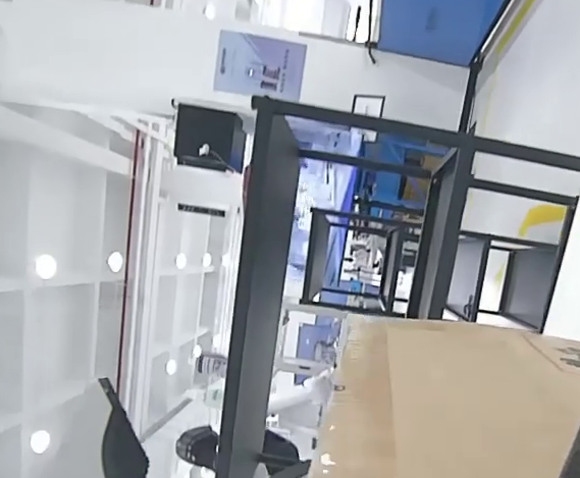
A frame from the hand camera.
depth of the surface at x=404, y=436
about 17.0 cm
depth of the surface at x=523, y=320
about 181.0 cm
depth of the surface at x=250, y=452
about 98.6 cm
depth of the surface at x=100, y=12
about 428.0 cm
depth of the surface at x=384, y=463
about 15.5 cm
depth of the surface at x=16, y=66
about 447.8 cm
